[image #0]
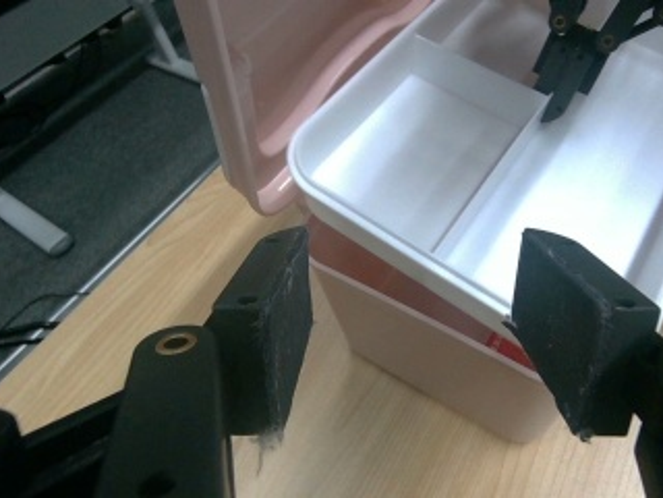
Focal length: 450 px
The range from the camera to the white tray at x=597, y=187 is 21 cm.
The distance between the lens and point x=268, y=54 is 19 cm.
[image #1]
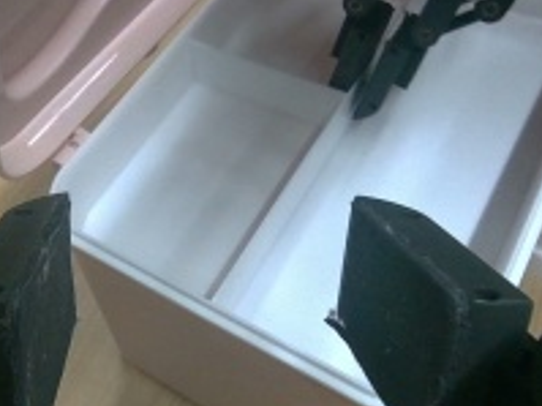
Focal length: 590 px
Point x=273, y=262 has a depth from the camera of 23 cm.
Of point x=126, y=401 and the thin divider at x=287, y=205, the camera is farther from point x=126, y=401.
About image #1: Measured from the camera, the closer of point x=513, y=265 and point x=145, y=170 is point x=513, y=265.
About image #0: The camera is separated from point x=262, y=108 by 21 cm.
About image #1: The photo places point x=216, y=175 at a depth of 26 cm.
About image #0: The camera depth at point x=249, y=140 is 20 cm.
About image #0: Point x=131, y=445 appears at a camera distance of 5 cm.
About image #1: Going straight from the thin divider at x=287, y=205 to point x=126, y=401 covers 14 cm.
